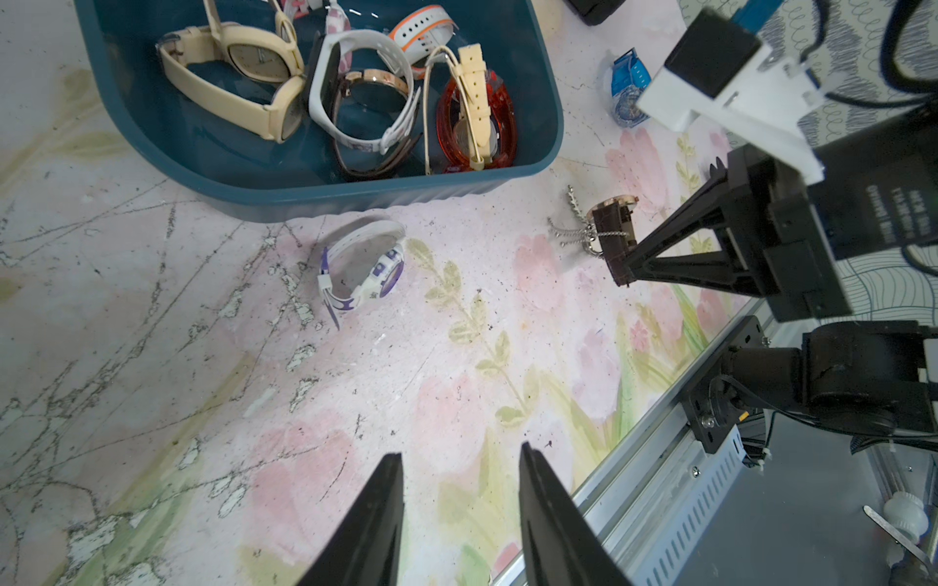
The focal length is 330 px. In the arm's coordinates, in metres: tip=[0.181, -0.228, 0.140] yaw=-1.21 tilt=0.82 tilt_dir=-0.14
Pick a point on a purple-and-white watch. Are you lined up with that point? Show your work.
Purple-and-white watch: at (386, 271)
Where the gripper would land, going straight down: (367, 415)
Gap right in the image ~ -0.001 m
Gap up in the image ~ 0.079 m
Image right, in the arm's axes = (cos(yaw), sin(yaw)) = (cos(-1.21), sin(-1.21)) = (0.353, -0.936)
Image up, in the arm's axes = (-sin(yaw), cos(yaw)) = (0.936, 0.353)
Move = gap right * image right + gap up * image up = -0.001 * (0.353, -0.936) + 0.079 * (0.936, 0.353) = (0.074, 0.029) m
New position = tip + move = (0.181, -0.228) + (0.074, 0.029) = (0.255, -0.199) m
Distance to move = sqrt(0.074**2 + 0.029**2) = 0.079 m
Lined up (within 0.02 m)? 0.079 >= 0.02, so no
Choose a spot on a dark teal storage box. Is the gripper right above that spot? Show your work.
Dark teal storage box: at (239, 167)
Where the gripper would land, going straight down: (367, 415)
Gap right in the image ~ -0.084 m
Gap up in the image ~ 0.134 m
Image right, in the arm's axes = (cos(yaw), sin(yaw)) = (cos(-1.21), sin(-1.21)) = (0.353, -0.936)
Image up, in the arm's axes = (-sin(yaw), cos(yaw)) = (0.936, 0.353)
Move = gap right * image right + gap up * image up = -0.084 * (0.353, -0.936) + 0.134 * (0.936, 0.353) = (0.096, 0.126) m
New position = tip + move = (0.181, -0.228) + (0.096, 0.126) = (0.277, -0.102) m
Distance to move = sqrt(0.096**2 + 0.126**2) = 0.158 m
Lined up (within 0.02 m)? 0.158 >= 0.02, so no
